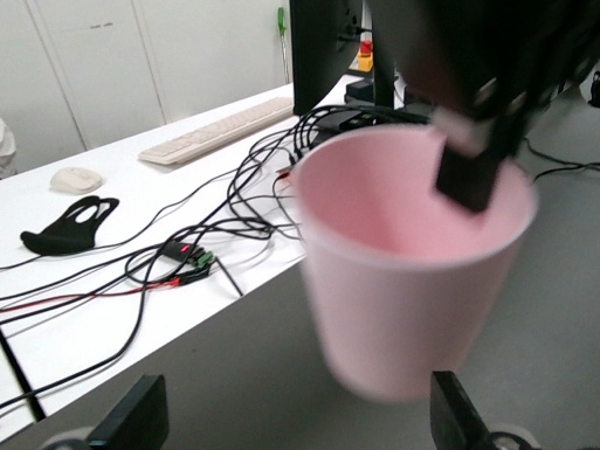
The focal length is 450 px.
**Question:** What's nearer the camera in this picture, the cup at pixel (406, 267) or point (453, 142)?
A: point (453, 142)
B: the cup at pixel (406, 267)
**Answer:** B

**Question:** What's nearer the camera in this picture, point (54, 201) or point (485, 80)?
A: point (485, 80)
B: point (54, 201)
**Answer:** A

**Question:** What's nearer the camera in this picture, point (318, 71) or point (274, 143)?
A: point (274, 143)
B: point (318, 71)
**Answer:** B

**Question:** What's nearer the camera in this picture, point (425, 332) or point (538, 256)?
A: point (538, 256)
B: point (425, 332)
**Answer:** B

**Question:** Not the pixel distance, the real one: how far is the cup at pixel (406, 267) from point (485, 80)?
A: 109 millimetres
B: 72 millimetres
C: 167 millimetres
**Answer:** B

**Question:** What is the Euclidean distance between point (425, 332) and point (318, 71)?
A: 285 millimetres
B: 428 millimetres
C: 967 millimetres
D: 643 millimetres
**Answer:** D

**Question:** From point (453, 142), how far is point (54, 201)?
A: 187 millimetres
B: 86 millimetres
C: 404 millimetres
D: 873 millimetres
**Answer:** D

